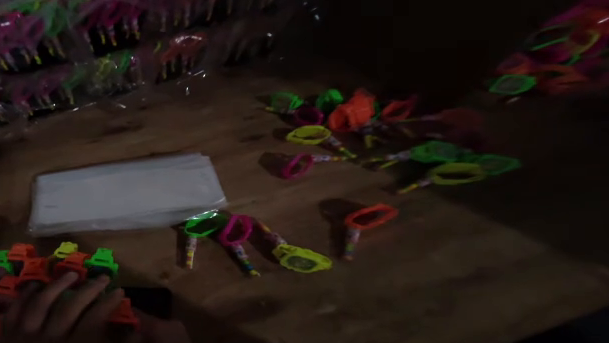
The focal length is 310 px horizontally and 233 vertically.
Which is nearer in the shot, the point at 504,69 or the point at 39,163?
the point at 39,163

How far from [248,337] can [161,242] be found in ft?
0.558

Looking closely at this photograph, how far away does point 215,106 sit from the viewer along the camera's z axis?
63.6cm

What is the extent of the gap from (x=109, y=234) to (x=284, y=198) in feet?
0.819

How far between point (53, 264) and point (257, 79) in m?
0.634

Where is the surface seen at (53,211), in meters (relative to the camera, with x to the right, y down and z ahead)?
(-0.319, 0.062, 0.340)

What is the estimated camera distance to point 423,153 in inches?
21.95

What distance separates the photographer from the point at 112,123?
537 mm

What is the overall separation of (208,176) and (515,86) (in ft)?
1.771

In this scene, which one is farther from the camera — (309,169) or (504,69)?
(504,69)

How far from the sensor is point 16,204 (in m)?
0.344

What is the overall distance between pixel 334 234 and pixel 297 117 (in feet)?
0.924

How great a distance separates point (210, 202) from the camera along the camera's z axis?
432mm

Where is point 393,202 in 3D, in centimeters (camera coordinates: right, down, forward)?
(10.7, 5.8, 52.5)

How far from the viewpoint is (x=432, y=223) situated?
51.1cm

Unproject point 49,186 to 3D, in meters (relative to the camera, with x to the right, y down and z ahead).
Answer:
(-0.354, 0.015, 0.373)

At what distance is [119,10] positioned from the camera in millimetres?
491

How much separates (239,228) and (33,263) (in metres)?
0.261

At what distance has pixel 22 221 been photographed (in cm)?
32.5

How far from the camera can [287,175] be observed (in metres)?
0.510
